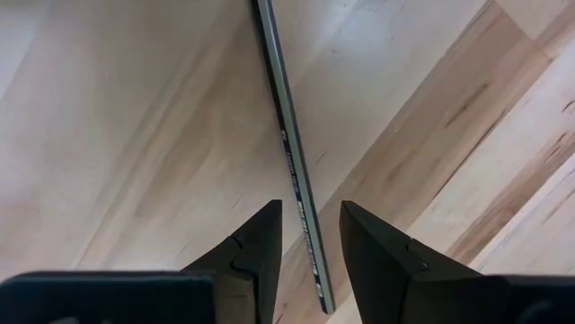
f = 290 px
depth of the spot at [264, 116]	12.6 cm
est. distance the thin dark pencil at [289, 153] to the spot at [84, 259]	11.1 cm
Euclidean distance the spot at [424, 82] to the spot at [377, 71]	2.2 cm
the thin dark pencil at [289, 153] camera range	13.1 cm
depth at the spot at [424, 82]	12.8 cm
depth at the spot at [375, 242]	7.6 cm
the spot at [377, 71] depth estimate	12.5 cm
